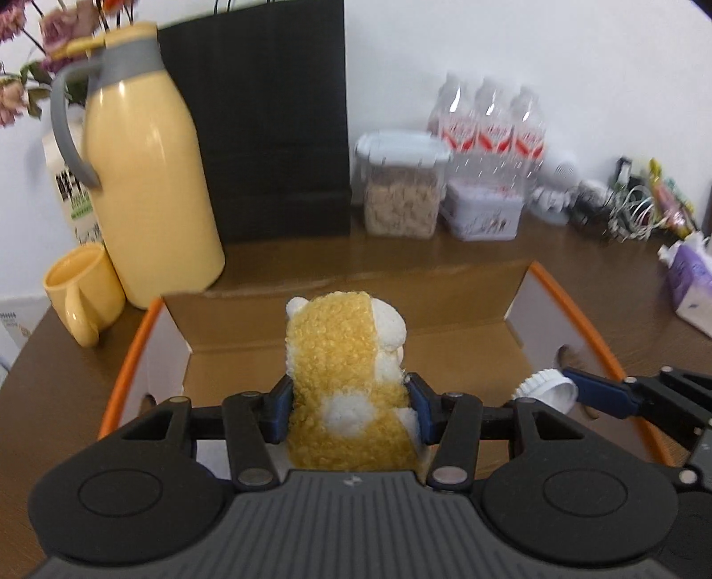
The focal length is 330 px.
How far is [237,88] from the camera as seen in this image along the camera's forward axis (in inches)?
12.93

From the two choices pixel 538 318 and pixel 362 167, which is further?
pixel 362 167

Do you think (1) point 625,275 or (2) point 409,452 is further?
(1) point 625,275

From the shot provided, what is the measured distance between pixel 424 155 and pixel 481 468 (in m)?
0.33

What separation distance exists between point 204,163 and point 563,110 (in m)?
0.59

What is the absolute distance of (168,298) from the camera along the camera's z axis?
241 mm

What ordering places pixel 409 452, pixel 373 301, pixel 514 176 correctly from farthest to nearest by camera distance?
pixel 514 176 → pixel 373 301 → pixel 409 452

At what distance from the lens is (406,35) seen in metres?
0.37

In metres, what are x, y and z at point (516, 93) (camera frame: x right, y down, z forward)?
(0.264, -0.330, 0.418)

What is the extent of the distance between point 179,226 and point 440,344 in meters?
0.28

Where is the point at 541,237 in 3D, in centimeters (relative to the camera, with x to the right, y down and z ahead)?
(29.3, -9.4, 45.6)

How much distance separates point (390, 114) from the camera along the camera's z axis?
454 mm

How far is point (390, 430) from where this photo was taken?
110 mm

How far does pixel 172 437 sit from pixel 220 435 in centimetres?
2.5

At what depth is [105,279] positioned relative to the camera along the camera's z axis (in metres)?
0.30

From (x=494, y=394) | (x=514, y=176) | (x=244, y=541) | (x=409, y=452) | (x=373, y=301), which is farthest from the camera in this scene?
(x=514, y=176)

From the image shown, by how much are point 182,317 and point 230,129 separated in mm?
250

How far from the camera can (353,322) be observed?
13.3 cm

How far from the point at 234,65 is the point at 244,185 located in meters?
0.16

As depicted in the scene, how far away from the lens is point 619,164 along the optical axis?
477 mm

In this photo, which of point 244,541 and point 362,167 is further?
point 362,167

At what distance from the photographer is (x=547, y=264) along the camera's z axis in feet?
1.30

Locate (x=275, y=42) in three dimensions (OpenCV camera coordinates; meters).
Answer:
(-0.091, -0.295, 0.294)
